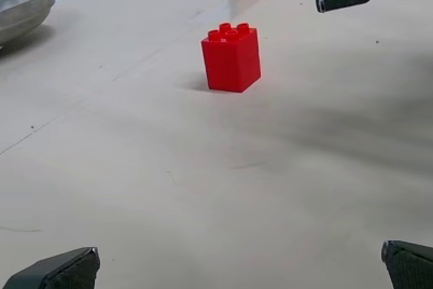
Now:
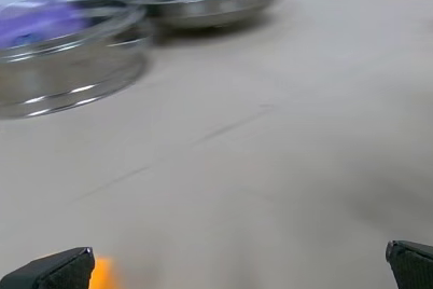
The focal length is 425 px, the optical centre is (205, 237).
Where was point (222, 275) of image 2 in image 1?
out of view
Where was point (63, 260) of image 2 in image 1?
on the gripper
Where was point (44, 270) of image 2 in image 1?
on the gripper
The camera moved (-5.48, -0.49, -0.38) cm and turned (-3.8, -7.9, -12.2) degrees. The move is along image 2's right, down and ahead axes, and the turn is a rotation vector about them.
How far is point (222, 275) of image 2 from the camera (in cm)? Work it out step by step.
In image 1: out of view, so can't triangulate
Estimated depth ≈ 20.2 cm
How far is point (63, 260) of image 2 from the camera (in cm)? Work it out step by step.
In image 1: it moves with the camera, so can't triangulate
Estimated depth ≈ 8.8 cm
